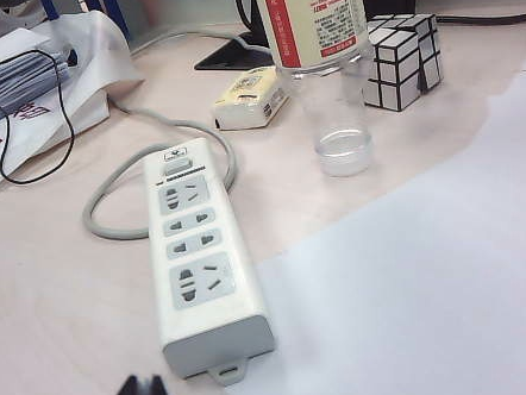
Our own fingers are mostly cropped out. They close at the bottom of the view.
If the hand keeps moving straight where it points, how far until the fingertips are level with the power strip seen at column 212, row 311 (centimeters)? 13.4 centimeters
how far from the button seen at column 180, row 164 are the gripper tips right now
Report lengths in centimeters. 30.9 centimeters
Align with the power strip seen at column 212, row 311: left or right? right
